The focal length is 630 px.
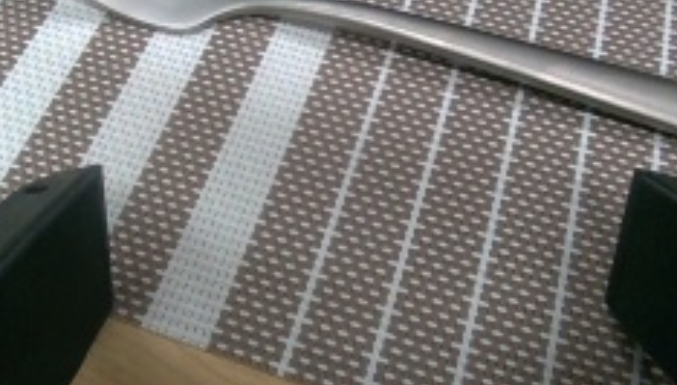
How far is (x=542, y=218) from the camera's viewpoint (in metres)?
0.11

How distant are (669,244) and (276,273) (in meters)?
0.06

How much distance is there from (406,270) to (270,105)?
0.130ft

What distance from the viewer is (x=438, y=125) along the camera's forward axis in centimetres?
11.7

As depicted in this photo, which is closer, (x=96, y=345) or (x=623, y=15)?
(x=96, y=345)

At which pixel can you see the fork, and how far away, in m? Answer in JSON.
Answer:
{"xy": [435, 33], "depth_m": 0.119}

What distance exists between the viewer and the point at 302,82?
11.9cm

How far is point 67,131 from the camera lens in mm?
112

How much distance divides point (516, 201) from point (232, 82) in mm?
56

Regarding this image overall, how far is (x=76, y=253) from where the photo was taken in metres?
0.08

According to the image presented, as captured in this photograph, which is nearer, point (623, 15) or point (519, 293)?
point (519, 293)

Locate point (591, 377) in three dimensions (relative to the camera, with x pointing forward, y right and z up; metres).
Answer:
(0.099, 0.038, -0.028)

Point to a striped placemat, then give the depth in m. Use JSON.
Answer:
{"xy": [380, 221], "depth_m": 0.108}

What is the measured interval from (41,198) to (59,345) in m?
0.02

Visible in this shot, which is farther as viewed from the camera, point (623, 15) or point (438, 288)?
point (623, 15)

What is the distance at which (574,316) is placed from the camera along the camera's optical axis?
0.10 meters

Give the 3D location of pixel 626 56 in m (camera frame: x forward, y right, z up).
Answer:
(0.126, 0.056, 0.027)

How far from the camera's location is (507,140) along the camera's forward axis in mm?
116

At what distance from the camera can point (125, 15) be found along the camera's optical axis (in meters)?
0.12
